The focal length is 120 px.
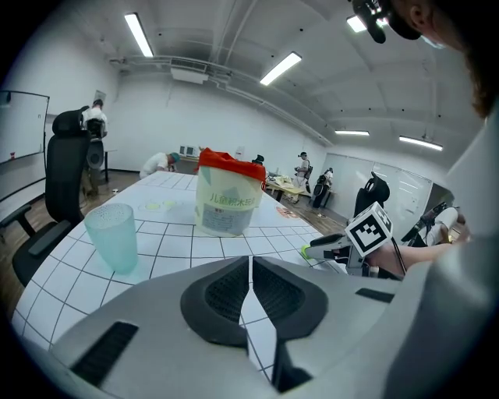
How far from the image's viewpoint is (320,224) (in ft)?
8.854

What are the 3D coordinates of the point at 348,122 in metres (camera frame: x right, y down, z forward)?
(3.782, -2.960, 3.268)

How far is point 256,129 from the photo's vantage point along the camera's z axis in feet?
11.429

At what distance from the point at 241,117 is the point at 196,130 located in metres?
1.389

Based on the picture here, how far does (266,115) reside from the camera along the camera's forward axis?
3.438 meters

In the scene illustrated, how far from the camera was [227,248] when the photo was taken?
0.263 metres

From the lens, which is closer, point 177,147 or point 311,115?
point 177,147

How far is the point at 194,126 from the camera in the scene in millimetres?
2839

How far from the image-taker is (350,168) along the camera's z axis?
3770 millimetres

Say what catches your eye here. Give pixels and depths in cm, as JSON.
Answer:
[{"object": "container", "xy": [227, 204], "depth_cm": 26.4}]

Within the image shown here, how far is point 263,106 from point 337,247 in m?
4.203

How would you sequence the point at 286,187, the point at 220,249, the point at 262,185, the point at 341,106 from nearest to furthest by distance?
the point at 220,249
the point at 262,185
the point at 286,187
the point at 341,106

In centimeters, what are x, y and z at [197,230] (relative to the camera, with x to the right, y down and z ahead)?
(-14.0, 8.2, 29.3)

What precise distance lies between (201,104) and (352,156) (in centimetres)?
565.1

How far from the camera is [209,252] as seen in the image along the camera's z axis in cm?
23.4

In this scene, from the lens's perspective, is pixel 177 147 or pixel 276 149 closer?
pixel 177 147

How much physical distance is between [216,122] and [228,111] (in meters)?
0.499

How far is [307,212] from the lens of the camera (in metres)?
3.288
